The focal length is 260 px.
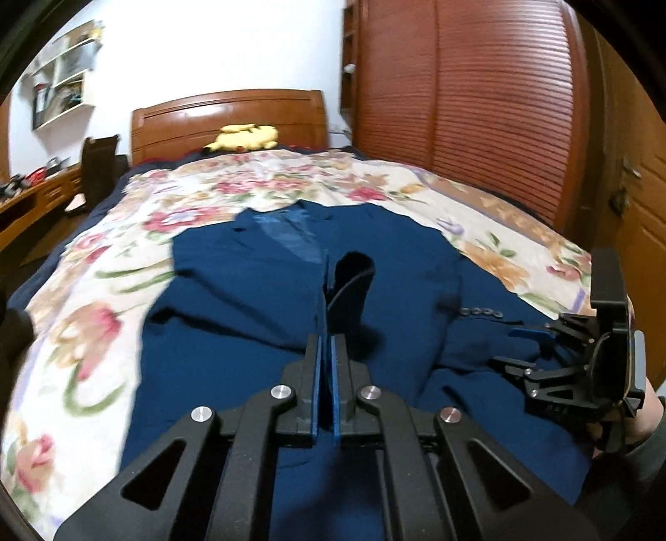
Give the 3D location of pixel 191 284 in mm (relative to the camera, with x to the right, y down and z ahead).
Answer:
(-158, 5, 272)

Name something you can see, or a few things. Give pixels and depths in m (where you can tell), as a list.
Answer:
- flowered bedspread (103,291)
- yellow plush toy (245,137): 1.303 m
- wooden headboard (229,111): 1.318 m
- dark blue suit jacket (249,311): 0.242 m
- slatted wardrobe (479,125): 0.696 m

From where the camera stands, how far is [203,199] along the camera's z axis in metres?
0.681

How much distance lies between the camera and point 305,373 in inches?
3.44

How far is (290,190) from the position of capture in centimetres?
71.3

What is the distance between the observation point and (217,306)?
25.0cm

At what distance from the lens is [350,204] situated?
61.1 centimetres

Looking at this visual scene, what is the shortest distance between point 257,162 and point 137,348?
47.90 inches

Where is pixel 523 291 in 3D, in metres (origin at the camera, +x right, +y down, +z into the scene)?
(0.307, 0.017, 0.315)

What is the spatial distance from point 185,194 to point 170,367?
739mm

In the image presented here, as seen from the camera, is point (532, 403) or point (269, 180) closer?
point (532, 403)

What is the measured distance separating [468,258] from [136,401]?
18.11 inches

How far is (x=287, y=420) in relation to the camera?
0.067 meters

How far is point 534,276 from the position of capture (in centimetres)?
34.8

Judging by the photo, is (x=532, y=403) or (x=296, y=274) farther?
(x=296, y=274)

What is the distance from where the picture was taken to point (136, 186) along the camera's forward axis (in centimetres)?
94.8

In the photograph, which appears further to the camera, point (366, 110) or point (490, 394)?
point (366, 110)

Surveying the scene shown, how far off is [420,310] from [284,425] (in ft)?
0.667
